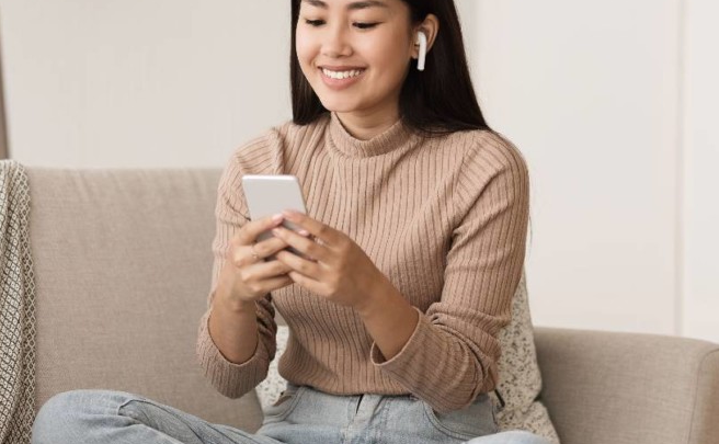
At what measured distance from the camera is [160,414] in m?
1.70

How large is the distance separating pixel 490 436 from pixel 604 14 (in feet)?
6.50

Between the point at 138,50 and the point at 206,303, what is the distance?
154 cm

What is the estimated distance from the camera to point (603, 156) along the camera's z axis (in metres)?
3.33

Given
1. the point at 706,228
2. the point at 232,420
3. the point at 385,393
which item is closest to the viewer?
the point at 385,393

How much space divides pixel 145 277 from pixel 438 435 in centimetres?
57

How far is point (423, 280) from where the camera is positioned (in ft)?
5.89

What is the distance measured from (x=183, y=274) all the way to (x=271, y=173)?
278 millimetres

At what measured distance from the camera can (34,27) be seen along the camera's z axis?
3.36m

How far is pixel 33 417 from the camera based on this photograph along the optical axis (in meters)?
1.87

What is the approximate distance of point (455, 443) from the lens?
1740 mm

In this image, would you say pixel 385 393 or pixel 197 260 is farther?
pixel 197 260

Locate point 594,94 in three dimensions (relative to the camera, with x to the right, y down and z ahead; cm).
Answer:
(58, -32, 335)

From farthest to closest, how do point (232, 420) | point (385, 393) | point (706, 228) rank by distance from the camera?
point (706, 228)
point (232, 420)
point (385, 393)

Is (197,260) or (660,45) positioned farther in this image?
(660,45)

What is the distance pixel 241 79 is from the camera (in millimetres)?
3641

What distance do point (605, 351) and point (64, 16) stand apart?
6.31 feet

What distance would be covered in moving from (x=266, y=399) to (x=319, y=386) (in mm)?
287

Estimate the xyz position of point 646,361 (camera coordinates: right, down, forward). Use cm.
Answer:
(41, 20, 193)

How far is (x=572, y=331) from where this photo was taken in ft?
6.84

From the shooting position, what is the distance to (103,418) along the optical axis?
64.5 inches

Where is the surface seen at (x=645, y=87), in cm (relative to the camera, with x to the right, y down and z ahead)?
(69, -33, 328)

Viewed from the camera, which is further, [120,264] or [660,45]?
[660,45]
